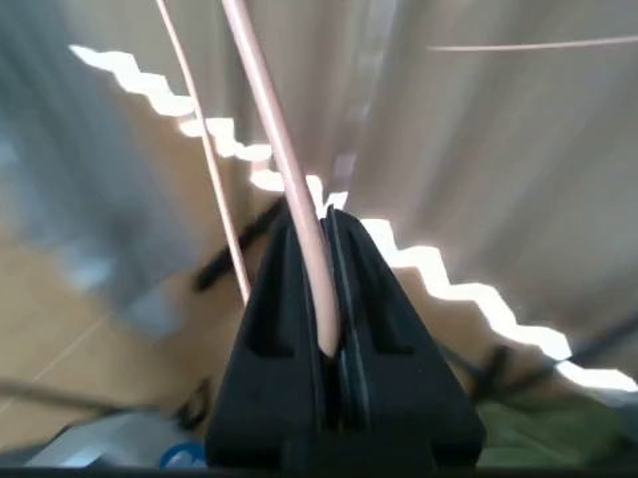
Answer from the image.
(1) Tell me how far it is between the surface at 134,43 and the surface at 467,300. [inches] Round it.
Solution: about 51 inches
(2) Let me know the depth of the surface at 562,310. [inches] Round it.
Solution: about 42 inches
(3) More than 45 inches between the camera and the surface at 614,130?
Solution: no
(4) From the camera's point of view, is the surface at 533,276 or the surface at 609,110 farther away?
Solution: the surface at 533,276
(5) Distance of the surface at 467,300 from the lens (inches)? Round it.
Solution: about 48 inches
